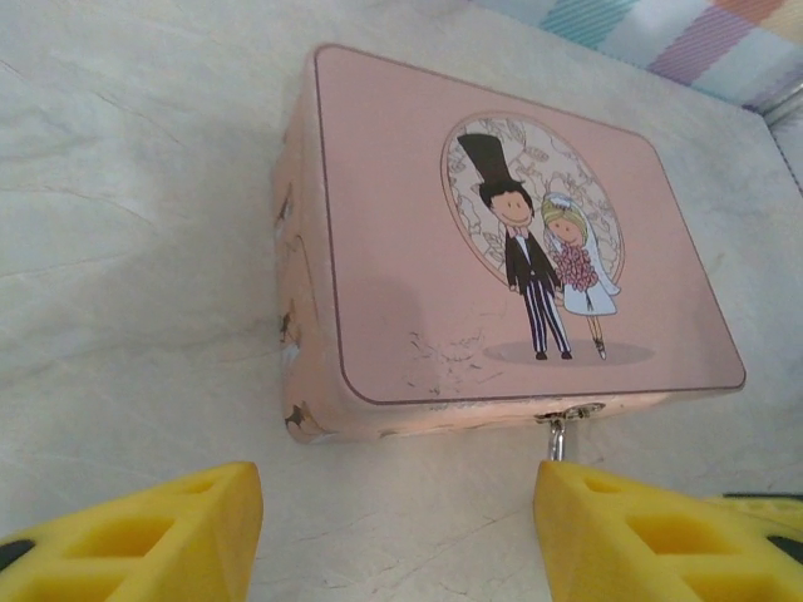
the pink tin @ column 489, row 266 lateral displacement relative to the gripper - right by 0.043 m
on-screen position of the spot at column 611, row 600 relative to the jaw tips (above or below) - below
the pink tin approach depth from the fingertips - 0.140 m
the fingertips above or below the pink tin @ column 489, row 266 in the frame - below
